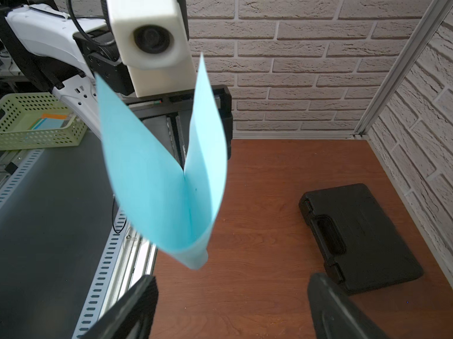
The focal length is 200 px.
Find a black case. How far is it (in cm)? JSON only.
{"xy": [370, 260], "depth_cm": 43.2}
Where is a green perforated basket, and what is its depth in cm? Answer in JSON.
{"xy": [16, 104], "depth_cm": 77.3}
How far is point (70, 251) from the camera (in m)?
0.51
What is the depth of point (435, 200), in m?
0.54
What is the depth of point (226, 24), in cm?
55.1
